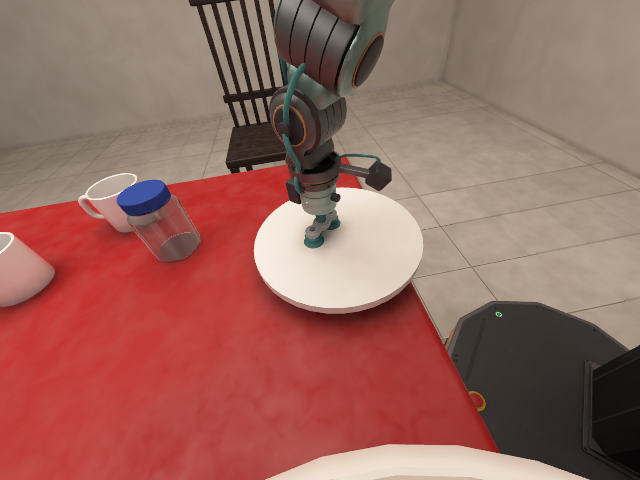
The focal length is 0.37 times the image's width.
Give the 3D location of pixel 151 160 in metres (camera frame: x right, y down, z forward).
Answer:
(-1.707, -0.805, 2.609)

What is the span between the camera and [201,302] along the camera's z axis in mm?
408

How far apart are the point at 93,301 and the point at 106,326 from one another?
70 mm

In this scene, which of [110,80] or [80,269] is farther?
[110,80]

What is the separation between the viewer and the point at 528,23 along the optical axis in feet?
7.234

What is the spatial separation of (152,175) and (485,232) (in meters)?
2.708

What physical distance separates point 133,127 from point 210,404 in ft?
13.405

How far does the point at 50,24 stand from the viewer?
2.555 meters

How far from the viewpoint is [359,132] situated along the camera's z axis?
2603mm

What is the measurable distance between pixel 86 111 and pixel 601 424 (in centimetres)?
470.4

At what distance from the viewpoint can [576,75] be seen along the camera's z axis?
1924 millimetres

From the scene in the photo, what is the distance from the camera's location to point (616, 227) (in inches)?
55.56

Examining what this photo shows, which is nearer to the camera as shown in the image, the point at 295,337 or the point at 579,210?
the point at 295,337

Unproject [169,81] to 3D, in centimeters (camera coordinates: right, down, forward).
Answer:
(-176.9, -186.3, 302.7)

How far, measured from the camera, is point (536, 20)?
84.06 inches

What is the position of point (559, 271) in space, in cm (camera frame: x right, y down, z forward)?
(116.4, 15.3, 125.2)

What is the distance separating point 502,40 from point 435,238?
2419 mm

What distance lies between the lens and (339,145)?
2440 mm

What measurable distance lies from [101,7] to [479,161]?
382.0 centimetres

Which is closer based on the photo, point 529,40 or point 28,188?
point 529,40

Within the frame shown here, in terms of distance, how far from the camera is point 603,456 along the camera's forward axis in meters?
0.593

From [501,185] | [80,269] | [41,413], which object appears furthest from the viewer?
[501,185]

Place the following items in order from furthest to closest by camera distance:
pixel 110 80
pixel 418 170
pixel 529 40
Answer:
pixel 110 80 → pixel 529 40 → pixel 418 170
